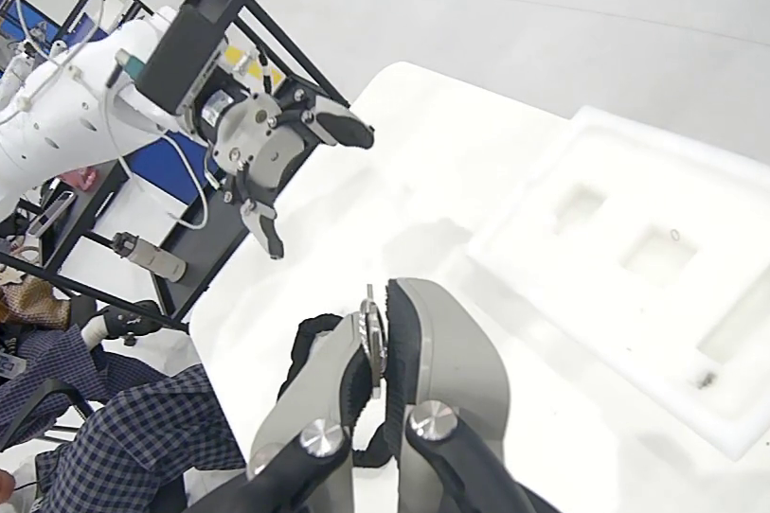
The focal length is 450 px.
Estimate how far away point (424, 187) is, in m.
0.616
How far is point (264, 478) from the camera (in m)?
0.077
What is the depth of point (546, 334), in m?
0.452
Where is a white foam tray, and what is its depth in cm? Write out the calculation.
Position in the image: (715, 276)
Opposite edges: (607, 361), (758, 163)
Apparent span = sqrt((758 - 607)^2 + (361 - 163)^2) = 249 px
Physical span ≈ 20.6 cm
Depth = focal length * physical span / apparent span = 450 * 20.6 / 249 = 37.2 cm
